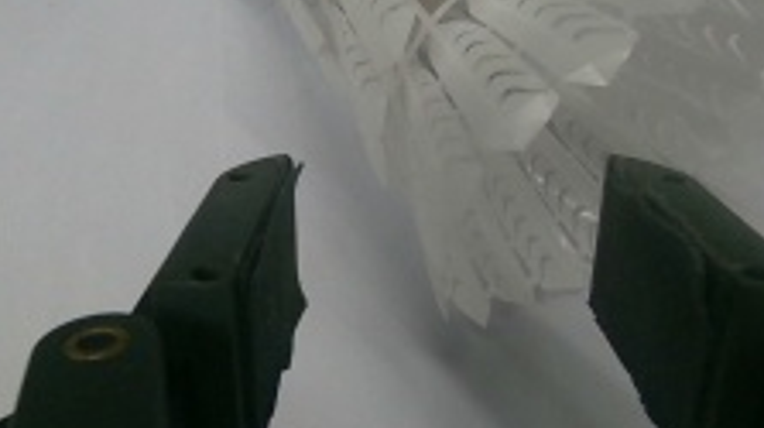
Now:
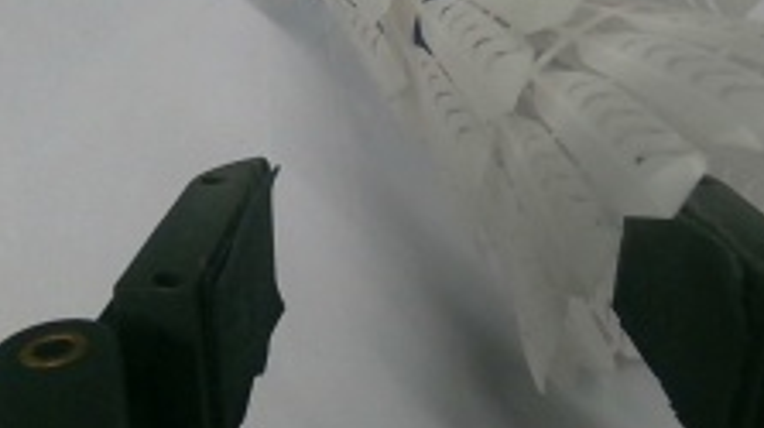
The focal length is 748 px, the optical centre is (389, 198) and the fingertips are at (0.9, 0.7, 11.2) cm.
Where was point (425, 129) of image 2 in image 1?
[345, 82]
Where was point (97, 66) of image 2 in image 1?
[63, 37]
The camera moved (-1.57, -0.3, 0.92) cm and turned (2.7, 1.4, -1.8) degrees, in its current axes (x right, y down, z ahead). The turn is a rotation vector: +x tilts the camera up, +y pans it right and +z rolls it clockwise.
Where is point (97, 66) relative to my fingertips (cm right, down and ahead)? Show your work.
In image 1: (63, 37)
Lens distortion: small
Without the rotation = (63, 37) rotated by (-2.7, -1.4, 1.8) degrees = (49, 62)
Disparity in x = 49 − 97 = -48 px
Pixels from centre = 49 − 389 = -340 px
Depth = (focal length × move right − pixels from centre × move ahead) / disparity = (748 × (-1.57) − (-340) × 0.92) / (-48) = (-1174.36 − (-312.8)) / (-48) = -861.56 / (-48) = 17.9 cm
Right of the camera = (x − centre x) × depth / focal length = (97 − 389) × 17.9 / 748 = -7.0 cm
Down from the camera = (y − centre y) × depth / focal length = (66 − 198) × 17.9 / 748 = -3.2 cm
From the fingertips = (right, down, depth) − fingertips = (-7.0, -3.2, 17.9) − (0.9, 0.7, 11.2) = (-7.9, -3.9, 6.7) cm
Between the fingers? no
